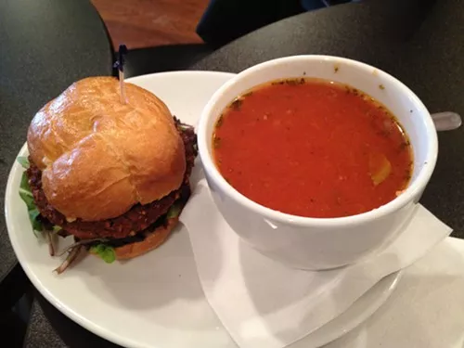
Please work out how wide the bowl rim near <317, 220> is. Measure in cm. Side to side, the width of the bowl rim near <317, 220> is about 11.7 centimeters.
Distance of the spoon from the lens, in cm? The camera is separated from the spoon by 49.5 centimeters.
How far into the scene is the toothpick, counting from the camera, in cm? Relative to the camera, the toothpick sits at a depth of 47.6 centimeters.
